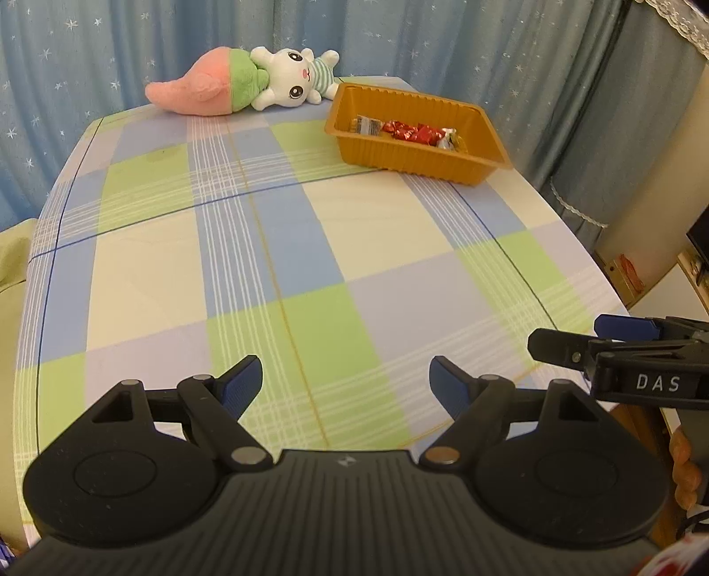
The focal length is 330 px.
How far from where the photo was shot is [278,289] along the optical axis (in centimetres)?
33.9

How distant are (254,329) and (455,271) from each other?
9.23 inches

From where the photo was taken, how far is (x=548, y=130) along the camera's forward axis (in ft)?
3.680

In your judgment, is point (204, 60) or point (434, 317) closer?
point (434, 317)

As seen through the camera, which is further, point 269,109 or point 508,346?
point 269,109

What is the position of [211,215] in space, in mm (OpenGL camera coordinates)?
(-171, 84, -392)

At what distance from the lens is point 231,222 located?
1.275 feet

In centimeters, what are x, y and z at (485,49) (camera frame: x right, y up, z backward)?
(42.2, 70.2, -75.3)

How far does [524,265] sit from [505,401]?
373mm

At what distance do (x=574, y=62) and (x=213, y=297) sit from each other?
1460mm

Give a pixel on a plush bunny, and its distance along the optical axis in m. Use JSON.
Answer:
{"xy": [248, 82], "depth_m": 0.490}

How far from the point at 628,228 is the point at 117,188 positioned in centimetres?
194.7

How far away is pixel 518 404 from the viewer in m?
0.085

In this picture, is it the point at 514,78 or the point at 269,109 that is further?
the point at 514,78

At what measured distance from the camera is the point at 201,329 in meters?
0.302

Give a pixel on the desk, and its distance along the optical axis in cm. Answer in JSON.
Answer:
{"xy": [310, 248], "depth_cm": 37.6}

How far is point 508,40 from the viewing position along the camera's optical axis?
809 millimetres

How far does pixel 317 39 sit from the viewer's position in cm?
70.2

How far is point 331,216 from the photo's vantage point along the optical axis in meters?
0.409
